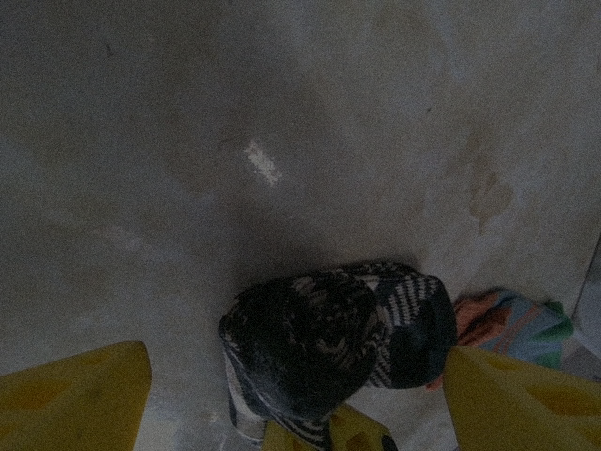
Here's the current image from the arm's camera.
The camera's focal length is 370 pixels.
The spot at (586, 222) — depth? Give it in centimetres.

about 28.3 centimeters

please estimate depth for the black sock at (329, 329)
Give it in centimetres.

about 12.6 centimeters

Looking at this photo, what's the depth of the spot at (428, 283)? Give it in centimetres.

about 17.8 centimeters

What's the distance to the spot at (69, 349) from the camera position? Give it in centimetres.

about 12.5 centimeters

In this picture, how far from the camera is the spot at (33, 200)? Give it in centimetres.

about 9.2 centimeters

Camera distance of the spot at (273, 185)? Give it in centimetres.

about 12.5 centimeters

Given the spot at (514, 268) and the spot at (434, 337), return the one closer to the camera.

the spot at (434, 337)

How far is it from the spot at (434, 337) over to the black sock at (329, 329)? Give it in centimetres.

about 9.3 centimeters

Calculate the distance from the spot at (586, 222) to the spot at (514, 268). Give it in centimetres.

about 7.5 centimeters

